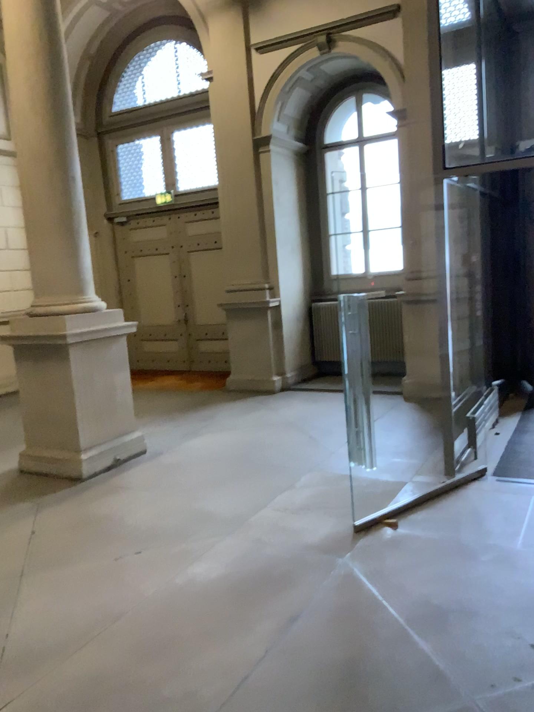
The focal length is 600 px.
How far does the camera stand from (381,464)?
16.1 feet

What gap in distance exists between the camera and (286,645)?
2750 millimetres

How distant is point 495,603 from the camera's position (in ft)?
9.68

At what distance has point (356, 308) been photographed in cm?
379

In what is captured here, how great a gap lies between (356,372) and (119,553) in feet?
6.19

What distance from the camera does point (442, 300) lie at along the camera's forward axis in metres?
4.57

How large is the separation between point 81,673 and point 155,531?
144 centimetres

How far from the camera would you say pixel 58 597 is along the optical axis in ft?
10.8

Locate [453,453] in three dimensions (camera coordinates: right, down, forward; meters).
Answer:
(1.44, 0.77, 4.64)

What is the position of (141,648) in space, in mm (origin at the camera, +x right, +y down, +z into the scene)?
(-593, 1383, 2805)

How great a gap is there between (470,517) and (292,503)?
1240 millimetres

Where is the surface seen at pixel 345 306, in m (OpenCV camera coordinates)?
(0.49, -0.30, 3.77)

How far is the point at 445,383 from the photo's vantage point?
183 inches

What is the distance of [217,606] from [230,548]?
0.65m

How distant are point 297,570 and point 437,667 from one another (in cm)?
107

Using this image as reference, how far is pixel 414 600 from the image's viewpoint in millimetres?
3027

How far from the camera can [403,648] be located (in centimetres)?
266
